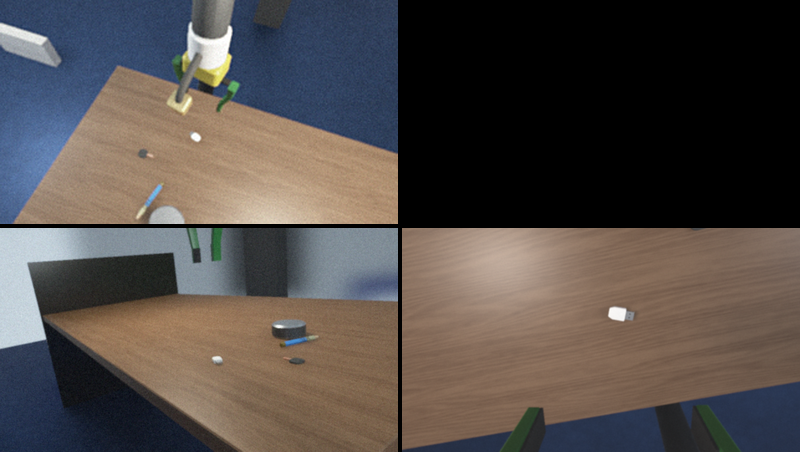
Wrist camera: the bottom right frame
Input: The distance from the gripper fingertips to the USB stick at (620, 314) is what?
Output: My estimate: 0.196 m.
